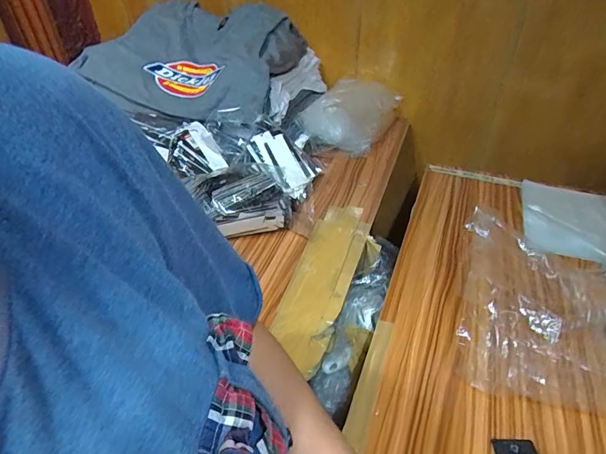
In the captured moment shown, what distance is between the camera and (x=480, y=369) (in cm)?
47.7

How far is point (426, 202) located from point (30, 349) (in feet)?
3.33

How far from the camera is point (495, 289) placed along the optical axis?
56.2 centimetres

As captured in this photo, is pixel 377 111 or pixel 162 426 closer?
pixel 162 426

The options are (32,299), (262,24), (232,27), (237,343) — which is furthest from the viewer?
(232,27)

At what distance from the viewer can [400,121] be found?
1.18 m

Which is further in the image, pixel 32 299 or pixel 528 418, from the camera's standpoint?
pixel 528 418

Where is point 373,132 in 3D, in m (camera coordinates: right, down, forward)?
(0.191, -0.256, 1.066)

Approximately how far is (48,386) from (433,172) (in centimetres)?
96.4

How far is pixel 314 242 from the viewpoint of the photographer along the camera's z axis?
755mm

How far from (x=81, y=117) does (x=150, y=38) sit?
1136mm

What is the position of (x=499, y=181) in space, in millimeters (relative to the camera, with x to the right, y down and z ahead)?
(465, -108, 929)

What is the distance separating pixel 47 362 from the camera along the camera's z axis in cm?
13.4

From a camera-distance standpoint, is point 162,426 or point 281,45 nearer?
point 162,426

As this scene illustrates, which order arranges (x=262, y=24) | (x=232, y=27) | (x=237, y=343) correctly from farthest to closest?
(x=232, y=27), (x=262, y=24), (x=237, y=343)

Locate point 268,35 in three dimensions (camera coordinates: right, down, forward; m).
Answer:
(-0.084, -0.467, 0.955)

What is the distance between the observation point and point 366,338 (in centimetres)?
67.0

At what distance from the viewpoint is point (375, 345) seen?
588mm

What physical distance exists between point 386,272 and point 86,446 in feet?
2.27

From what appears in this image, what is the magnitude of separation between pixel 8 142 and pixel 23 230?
1.41 inches

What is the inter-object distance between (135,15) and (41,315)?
4.541 feet

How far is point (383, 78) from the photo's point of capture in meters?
1.29

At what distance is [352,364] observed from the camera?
2.205 ft
